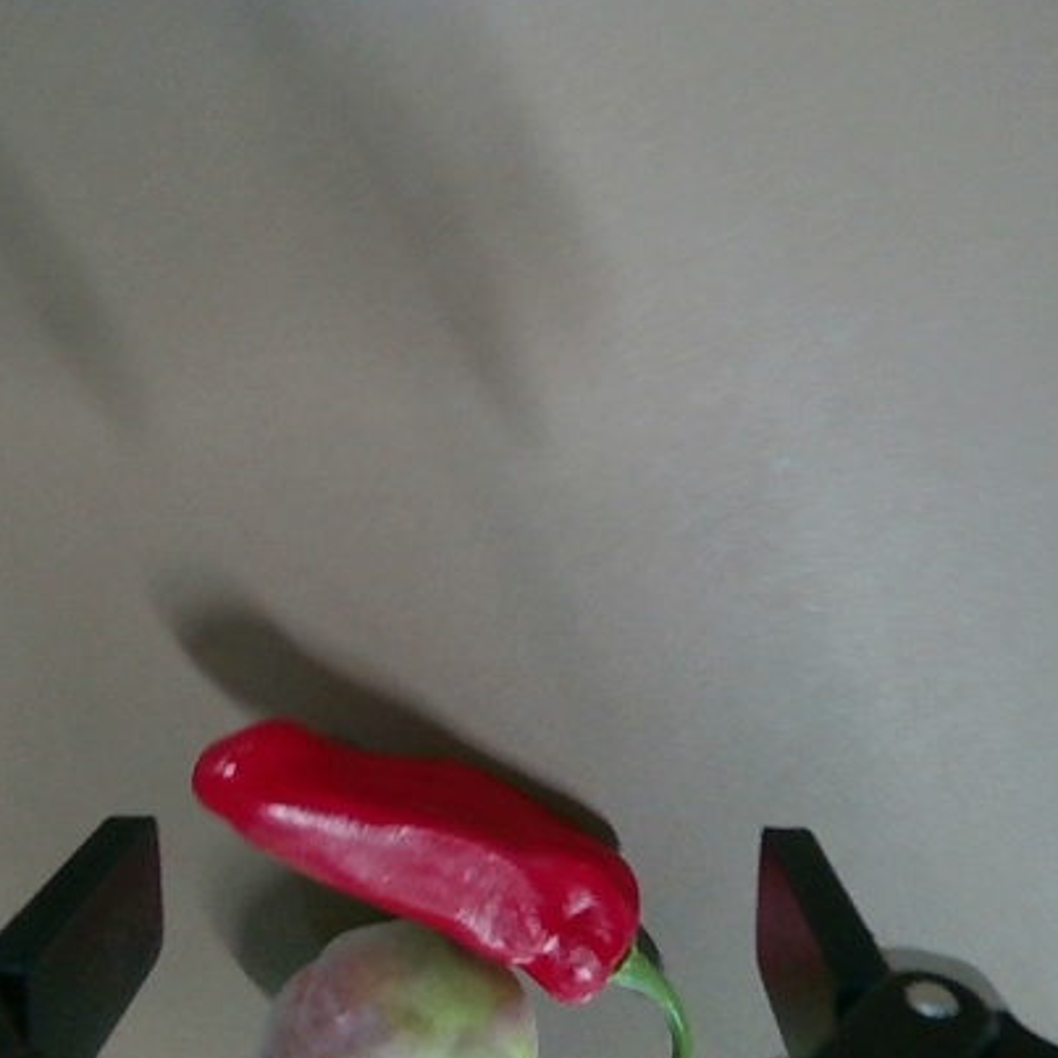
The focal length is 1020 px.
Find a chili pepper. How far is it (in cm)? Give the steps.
Pixel: (429, 844)
Edges: (436, 931), (514, 788)
Size in pixels = √((514 − 436)² + (931 − 788)²) = 163 px
Actual size ≈ 4.1 cm
Distance from the camera = focal length × actual size / size in pixels = 1020 × 4.1 / 163 = 25.7 cm
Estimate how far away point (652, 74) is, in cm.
22.4
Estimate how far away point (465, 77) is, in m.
0.224
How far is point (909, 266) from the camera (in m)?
0.239
